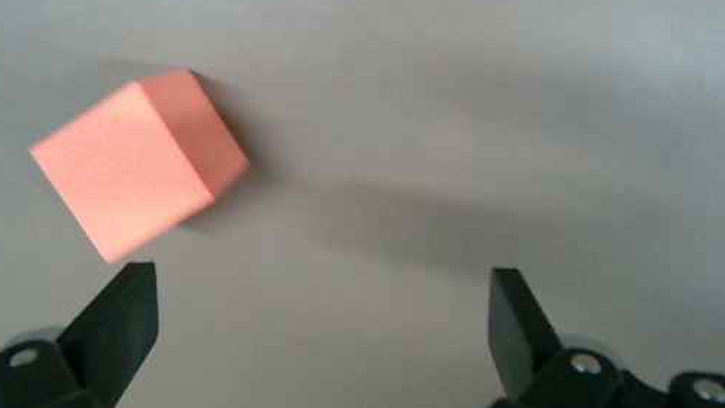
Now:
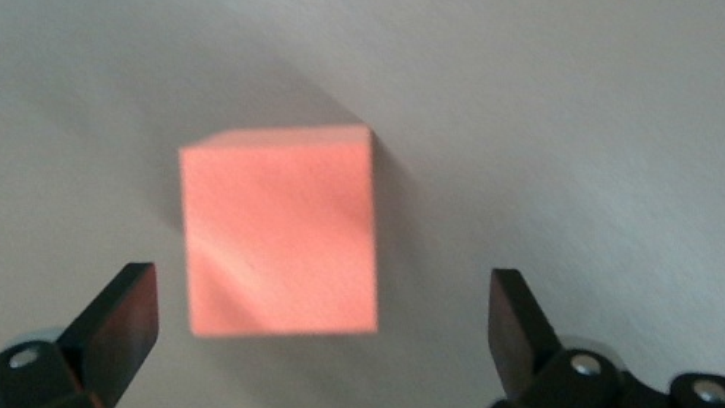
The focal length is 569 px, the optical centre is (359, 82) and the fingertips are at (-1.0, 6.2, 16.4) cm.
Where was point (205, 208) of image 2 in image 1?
[77, 185]
